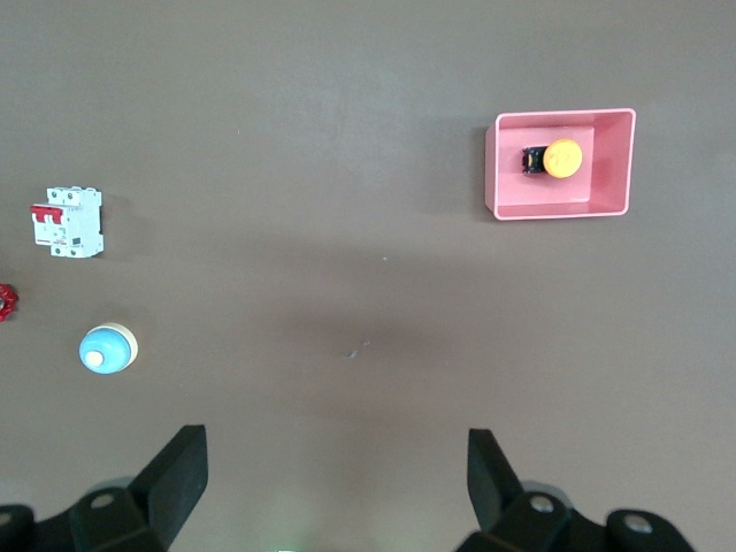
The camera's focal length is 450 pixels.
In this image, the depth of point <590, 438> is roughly 61.6 centimeters.
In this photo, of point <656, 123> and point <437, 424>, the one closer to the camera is point <656, 123>.
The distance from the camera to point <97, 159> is 52.6 centimeters.
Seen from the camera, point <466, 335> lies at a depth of 58.0 centimeters.
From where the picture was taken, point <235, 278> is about 56.1 centimeters away.
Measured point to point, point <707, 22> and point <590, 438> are 52.9 centimeters apart.
